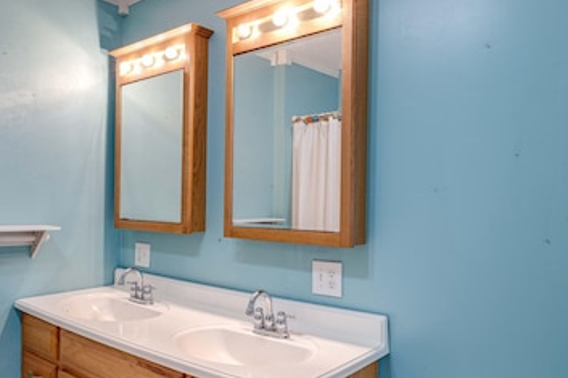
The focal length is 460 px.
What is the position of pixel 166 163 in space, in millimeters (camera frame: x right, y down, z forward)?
(-566, -121, 2148)

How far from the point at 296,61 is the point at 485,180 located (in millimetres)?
768

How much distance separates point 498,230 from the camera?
4.46ft

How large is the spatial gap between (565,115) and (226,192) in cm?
117

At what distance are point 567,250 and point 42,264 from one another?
2.09m

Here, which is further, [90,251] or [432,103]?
[90,251]

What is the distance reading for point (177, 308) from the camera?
2006 mm

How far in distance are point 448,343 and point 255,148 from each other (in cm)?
98

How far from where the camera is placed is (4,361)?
196cm

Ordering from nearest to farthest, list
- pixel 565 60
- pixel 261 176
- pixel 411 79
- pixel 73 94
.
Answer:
pixel 565 60 < pixel 411 79 < pixel 261 176 < pixel 73 94

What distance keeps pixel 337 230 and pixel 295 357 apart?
44cm

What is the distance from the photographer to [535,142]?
132 centimetres

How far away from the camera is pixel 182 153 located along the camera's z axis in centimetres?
207

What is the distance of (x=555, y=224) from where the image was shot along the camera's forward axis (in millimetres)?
1275

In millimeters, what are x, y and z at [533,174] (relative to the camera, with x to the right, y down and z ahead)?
(669, -36, 1315)

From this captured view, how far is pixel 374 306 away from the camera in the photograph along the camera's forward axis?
1.56m

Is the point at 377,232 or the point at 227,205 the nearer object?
the point at 377,232

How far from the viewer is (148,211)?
2.21 metres

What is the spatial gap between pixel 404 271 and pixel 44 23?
198 centimetres

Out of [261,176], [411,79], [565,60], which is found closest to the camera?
[565,60]

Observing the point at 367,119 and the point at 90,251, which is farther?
the point at 90,251

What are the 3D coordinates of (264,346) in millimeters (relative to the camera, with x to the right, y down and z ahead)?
(-72, 552, 1583)

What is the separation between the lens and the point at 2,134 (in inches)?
77.8
